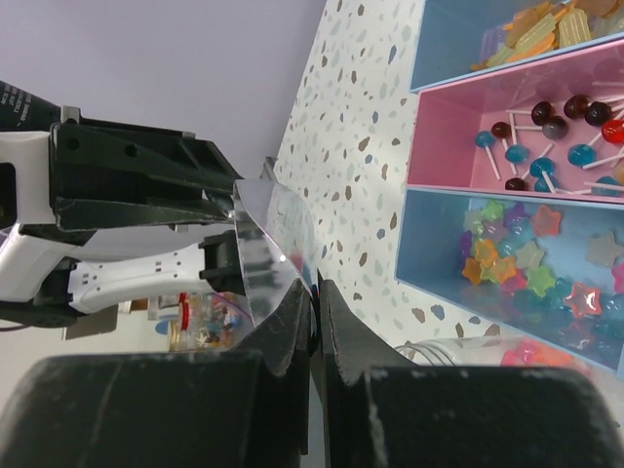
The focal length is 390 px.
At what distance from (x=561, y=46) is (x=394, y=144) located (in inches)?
7.79

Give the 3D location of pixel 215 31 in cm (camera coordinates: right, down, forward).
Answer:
(-17.2, -34.5, 62.9)

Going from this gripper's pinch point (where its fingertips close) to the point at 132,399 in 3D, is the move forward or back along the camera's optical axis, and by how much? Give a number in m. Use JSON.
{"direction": "back", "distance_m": 0.118}

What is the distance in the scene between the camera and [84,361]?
33 millimetres

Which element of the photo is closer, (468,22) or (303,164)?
(468,22)

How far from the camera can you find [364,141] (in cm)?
49.0

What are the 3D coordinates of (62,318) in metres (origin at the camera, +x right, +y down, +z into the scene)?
(-0.358, 0.109, 0.528)

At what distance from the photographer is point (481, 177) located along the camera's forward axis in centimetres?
31.6

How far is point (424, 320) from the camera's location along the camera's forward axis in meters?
0.37

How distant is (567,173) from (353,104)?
12.78 inches

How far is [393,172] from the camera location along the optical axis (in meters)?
0.43

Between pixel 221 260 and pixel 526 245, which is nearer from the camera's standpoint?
pixel 526 245

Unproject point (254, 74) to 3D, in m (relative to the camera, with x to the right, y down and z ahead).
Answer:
(-0.117, -0.299, 0.690)

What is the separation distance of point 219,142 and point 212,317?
0.41 metres

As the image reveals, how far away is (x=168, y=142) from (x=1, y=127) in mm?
117

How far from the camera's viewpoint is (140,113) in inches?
26.60

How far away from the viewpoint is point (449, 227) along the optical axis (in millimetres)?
315

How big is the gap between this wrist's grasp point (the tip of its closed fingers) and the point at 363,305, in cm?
32.6

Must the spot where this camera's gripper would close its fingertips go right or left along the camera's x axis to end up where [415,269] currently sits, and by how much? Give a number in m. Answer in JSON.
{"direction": "right", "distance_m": 0.078}

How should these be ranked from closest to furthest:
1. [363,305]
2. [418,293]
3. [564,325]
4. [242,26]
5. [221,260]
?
[564,325] < [418,293] < [363,305] < [221,260] < [242,26]

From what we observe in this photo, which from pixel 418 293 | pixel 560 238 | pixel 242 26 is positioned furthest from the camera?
pixel 242 26

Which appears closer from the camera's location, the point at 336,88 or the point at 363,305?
the point at 363,305

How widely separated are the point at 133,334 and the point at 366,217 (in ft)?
7.56

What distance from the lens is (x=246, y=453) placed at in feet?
0.11

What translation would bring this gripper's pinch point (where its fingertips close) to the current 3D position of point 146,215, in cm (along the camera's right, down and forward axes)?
(-11.3, -3.4, 10.3)

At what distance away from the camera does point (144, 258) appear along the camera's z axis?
549mm

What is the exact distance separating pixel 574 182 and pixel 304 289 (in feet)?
0.71
